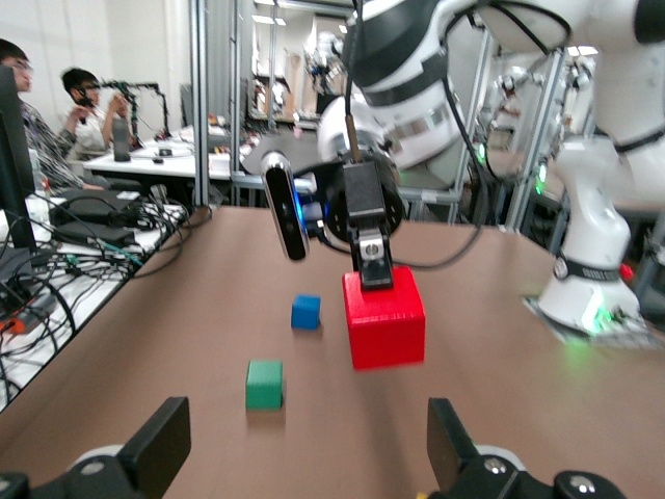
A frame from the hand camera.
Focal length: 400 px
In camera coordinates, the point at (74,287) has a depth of 85 centimetres.
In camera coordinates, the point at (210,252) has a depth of 112 centimetres.
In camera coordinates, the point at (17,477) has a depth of 10 centimetres.
